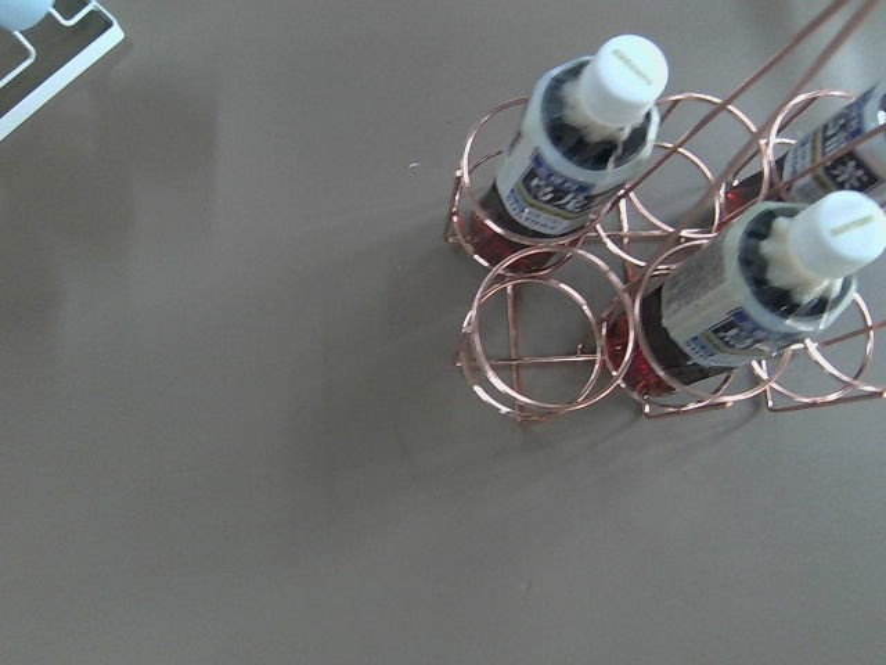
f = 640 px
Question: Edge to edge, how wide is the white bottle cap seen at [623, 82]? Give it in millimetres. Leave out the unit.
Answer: 30

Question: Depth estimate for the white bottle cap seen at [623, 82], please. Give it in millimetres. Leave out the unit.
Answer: 255

